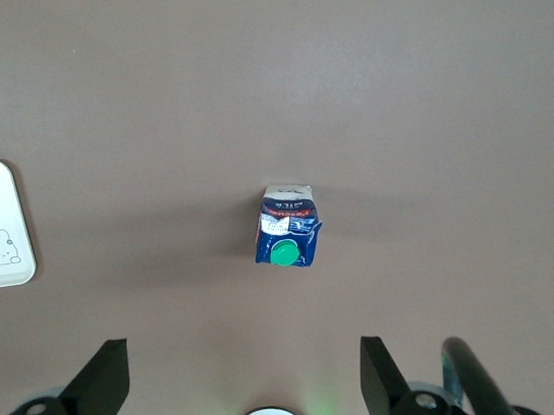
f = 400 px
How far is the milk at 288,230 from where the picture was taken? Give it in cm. 46.0
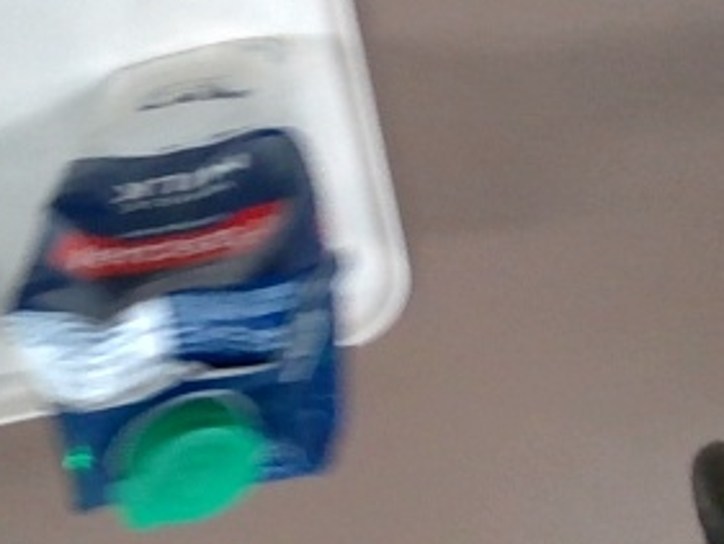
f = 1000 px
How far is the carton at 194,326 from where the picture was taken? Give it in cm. 21.8
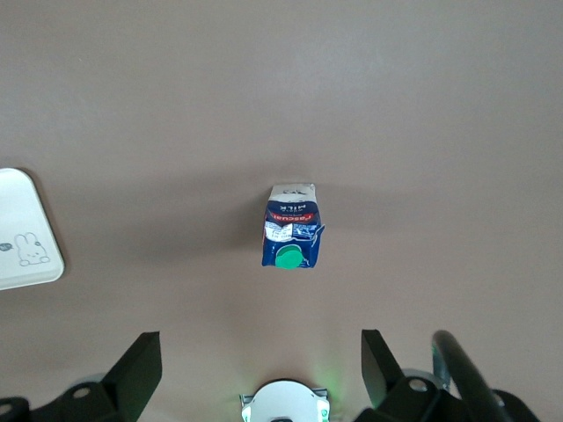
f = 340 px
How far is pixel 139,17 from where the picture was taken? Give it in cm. 52.6
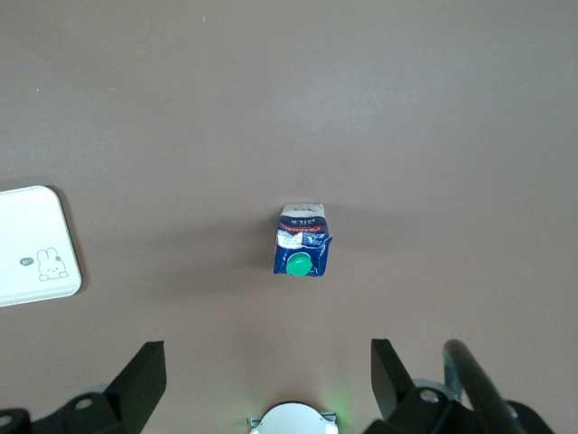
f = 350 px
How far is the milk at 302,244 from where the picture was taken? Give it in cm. 45.9
